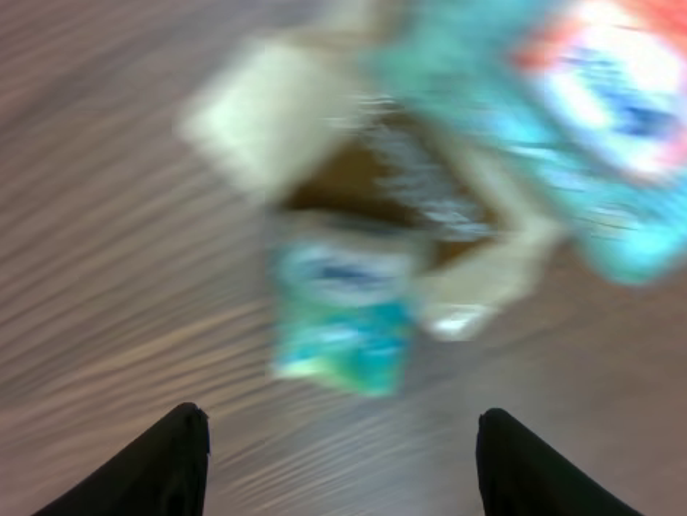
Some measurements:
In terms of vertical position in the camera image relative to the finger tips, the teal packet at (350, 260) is further up.
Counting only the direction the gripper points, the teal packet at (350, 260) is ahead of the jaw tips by 0.082 meters.
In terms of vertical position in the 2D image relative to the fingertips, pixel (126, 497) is further down.
